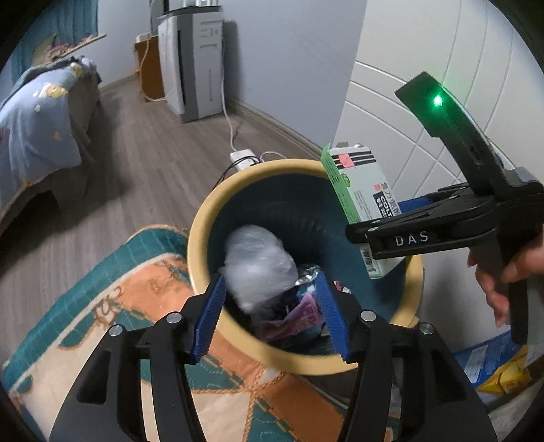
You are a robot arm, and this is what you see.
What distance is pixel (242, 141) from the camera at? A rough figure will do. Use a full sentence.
From the lens, pixel (242, 141) is about 31 in away.
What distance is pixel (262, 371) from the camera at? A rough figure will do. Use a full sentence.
From the lens, pixel (262, 371) is about 6 in away.
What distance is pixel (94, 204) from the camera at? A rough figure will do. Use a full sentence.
From the lens, pixel (94, 204) is about 21 in away.
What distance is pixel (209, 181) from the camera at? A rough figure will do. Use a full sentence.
From the lens, pixel (209, 181) is about 25 in away.
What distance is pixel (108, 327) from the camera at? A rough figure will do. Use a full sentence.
From the lens, pixel (108, 327) is about 6 in away.
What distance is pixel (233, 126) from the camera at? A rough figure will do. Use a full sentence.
From the lens, pixel (233, 126) is about 35 in away.
